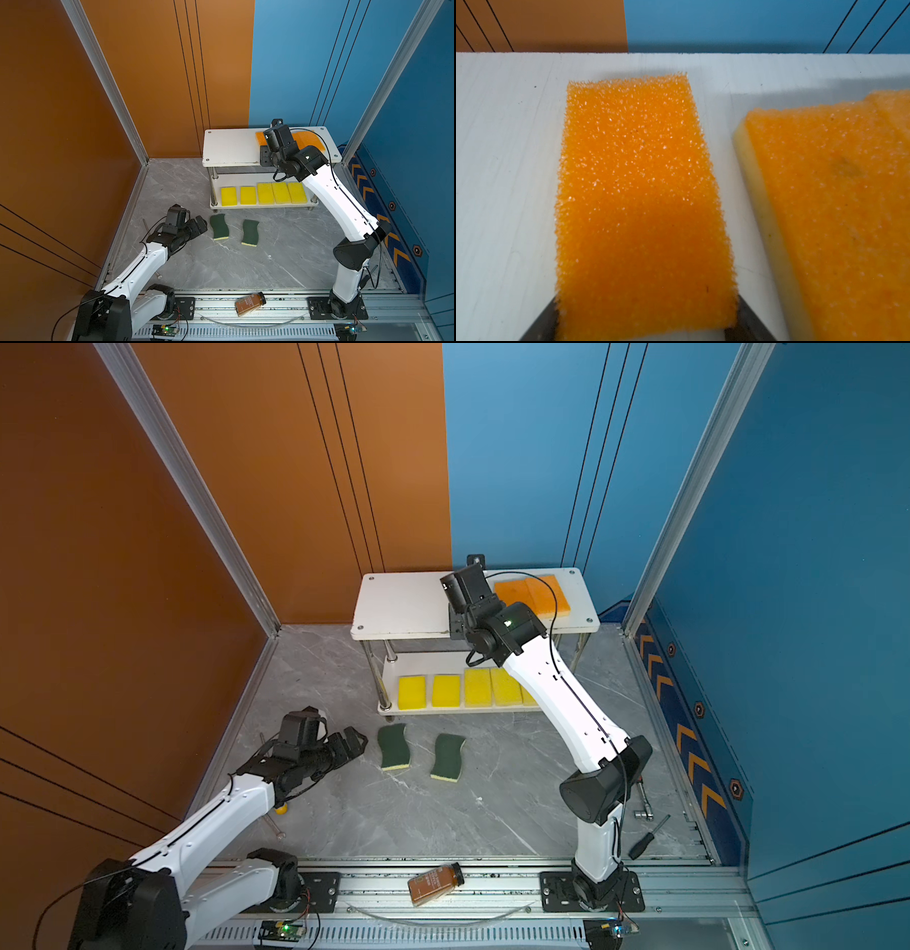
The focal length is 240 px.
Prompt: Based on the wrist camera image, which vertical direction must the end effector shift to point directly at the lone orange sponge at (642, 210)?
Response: up

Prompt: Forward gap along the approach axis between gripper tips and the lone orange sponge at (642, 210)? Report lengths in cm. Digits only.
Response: 1.8

